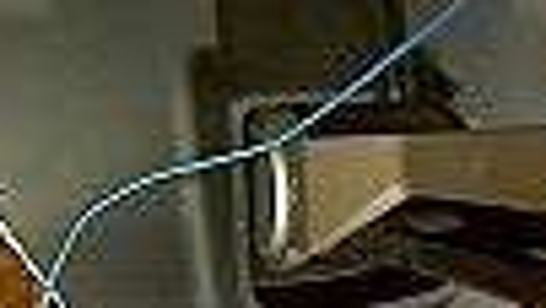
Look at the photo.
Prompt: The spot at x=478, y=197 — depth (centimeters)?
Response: The spot at x=478, y=197 lies at roughly 22.4 centimeters from the camera.

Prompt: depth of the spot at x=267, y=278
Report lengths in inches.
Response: Relative to the camera, the spot at x=267, y=278 sits at a depth of 17.0 inches.

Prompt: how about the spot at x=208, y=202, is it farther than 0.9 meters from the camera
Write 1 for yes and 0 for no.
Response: 0

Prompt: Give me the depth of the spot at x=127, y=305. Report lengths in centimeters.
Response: Relative to the camera, the spot at x=127, y=305 sits at a depth of 36.6 centimeters.

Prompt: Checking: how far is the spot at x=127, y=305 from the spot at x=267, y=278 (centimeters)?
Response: Taking depth into account, the spot at x=127, y=305 and the spot at x=267, y=278 are 12.6 centimeters apart.

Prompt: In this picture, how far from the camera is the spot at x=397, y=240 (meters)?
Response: In camera coordinates, the spot at x=397, y=240 has a depth of 0.276 meters.

